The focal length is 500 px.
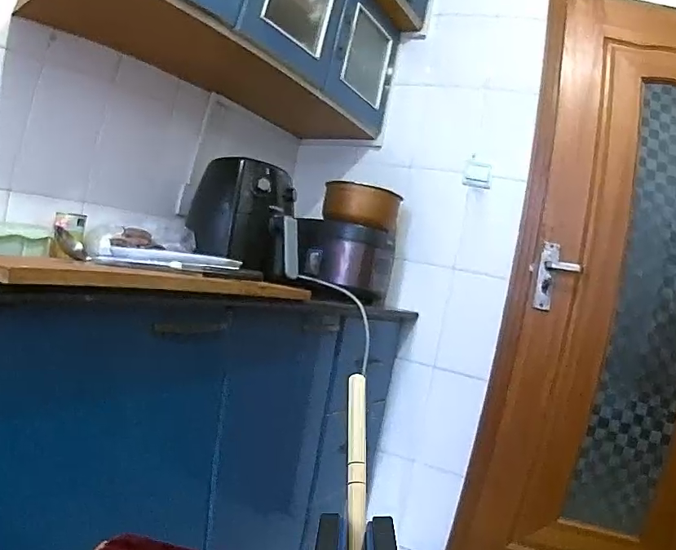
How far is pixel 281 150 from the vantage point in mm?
1672

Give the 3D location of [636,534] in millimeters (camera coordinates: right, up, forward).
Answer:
(835, -671, 1075)

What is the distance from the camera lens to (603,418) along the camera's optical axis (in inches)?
45.64

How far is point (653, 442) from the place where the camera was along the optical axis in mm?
1097

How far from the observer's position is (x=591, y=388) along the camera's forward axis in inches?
46.18

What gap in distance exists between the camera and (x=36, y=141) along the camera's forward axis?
3.047ft

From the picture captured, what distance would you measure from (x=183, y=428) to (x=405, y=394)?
2.881 feet

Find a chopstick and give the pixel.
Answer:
(358,469)

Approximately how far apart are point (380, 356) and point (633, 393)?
27.76 inches

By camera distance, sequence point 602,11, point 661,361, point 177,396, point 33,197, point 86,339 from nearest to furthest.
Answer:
1. point 86,339
2. point 177,396
3. point 33,197
4. point 661,361
5. point 602,11

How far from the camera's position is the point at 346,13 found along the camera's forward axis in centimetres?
130.7

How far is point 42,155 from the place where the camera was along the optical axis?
0.947 metres

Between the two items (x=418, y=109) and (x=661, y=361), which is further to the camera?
(x=418, y=109)

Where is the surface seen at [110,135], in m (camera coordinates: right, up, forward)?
(-0.536, 0.359, 1.097)

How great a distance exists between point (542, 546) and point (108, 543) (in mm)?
1240

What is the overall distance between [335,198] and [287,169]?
14.87 inches

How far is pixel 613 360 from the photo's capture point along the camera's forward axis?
45.89 inches

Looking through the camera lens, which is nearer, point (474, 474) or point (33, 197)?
point (33, 197)
